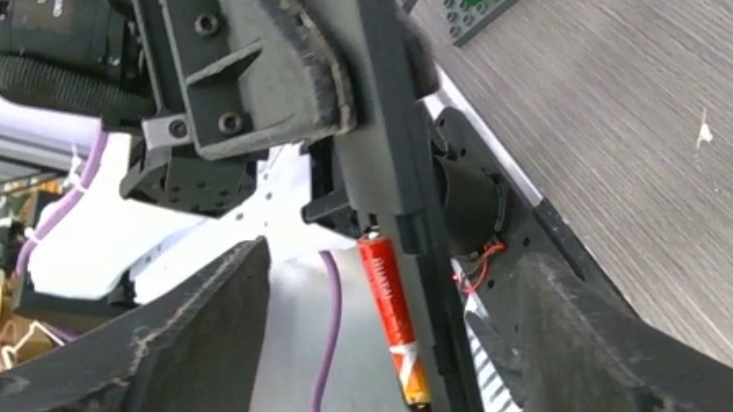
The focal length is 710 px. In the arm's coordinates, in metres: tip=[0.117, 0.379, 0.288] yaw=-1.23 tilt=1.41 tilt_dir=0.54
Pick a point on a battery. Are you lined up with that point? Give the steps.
Battery: pixel (373, 246)
Going straight down, the gripper lands at: (405, 268)
Offset right in the picture ≈ -0.012 m
Offset up in the picture ≈ 0.008 m
Picture right, in the arm's axes = (cos(yaw), sin(yaw)) = (cos(-1.23), sin(-1.23)) = (0.334, -0.942)
Picture up, in the arm's axes = (-sin(yaw), cos(yaw)) = (0.942, 0.334)
Move = offset right * picture right + offset up * picture up = -0.012 * (0.334, -0.942) + 0.008 * (0.942, 0.334) = (0.004, 0.014) m
New position = tip + move = (0.117, 0.379) + (0.004, 0.014) = (0.121, 0.393) m
Length of the move = sqrt(0.004^2 + 0.014^2) = 0.015 m
Lined up (within 0.02 m)? 0.015 < 0.02, so yes
